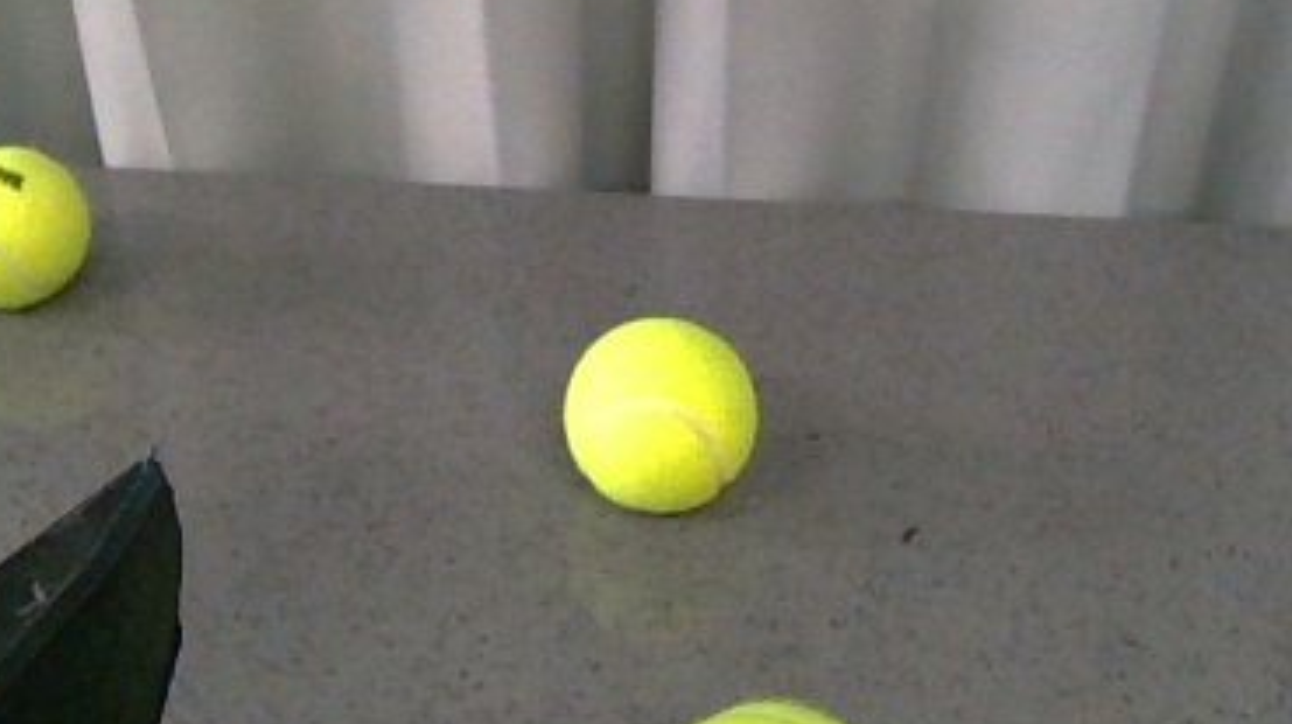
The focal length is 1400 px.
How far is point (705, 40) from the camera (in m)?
0.645
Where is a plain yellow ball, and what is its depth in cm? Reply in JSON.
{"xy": [5, 225], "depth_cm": 56.7}
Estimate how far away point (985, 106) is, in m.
0.670
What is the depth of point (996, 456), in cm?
52.4
